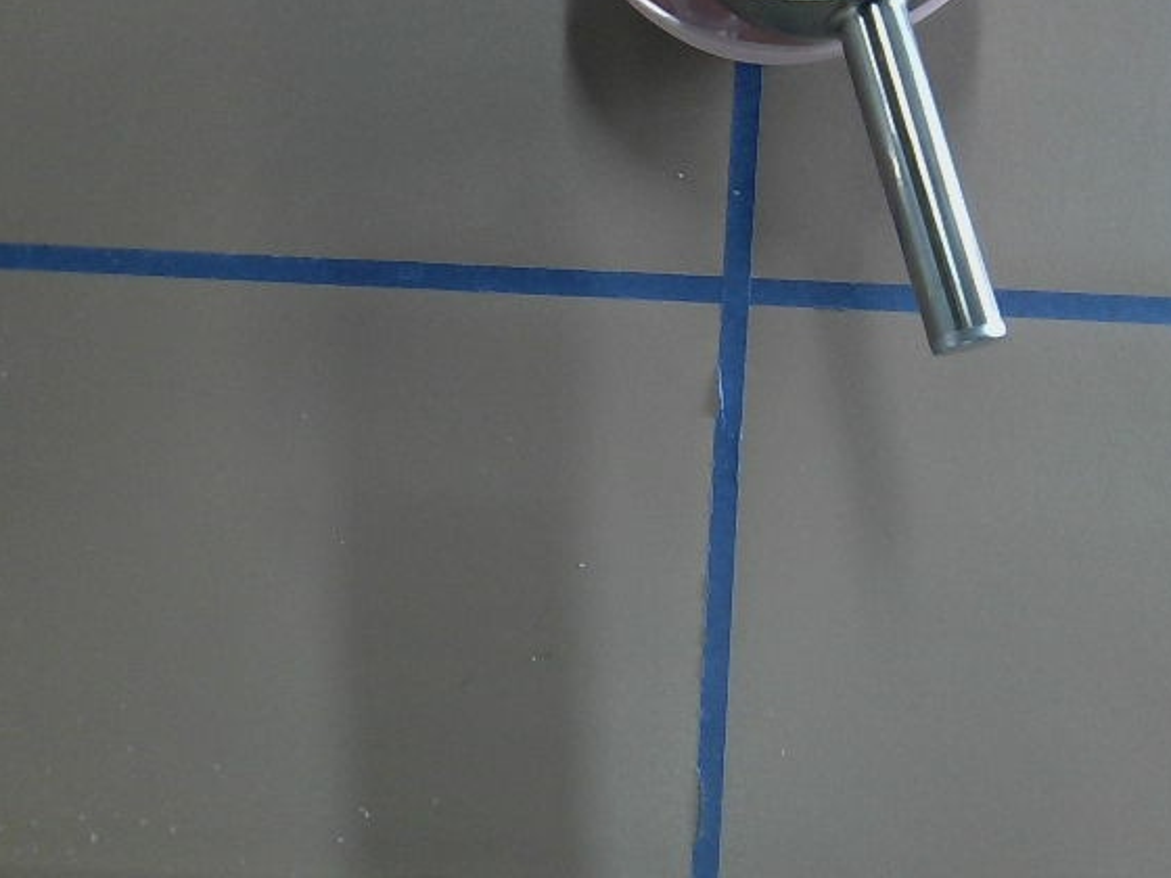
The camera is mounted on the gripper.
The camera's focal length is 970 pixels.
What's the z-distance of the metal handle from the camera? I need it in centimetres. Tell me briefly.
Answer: Approximately 23.7 centimeters.
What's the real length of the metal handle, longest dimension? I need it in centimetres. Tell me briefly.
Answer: It measures roughly 9.4 centimeters.
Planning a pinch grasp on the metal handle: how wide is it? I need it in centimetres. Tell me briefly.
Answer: I'd estimate 1.7 centimeters.
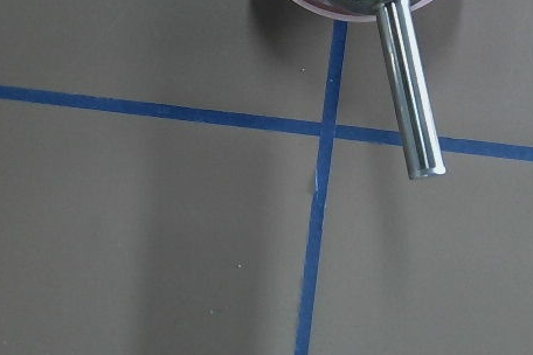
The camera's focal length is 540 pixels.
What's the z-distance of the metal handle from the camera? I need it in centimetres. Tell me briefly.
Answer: Approximately 27.4 centimeters.
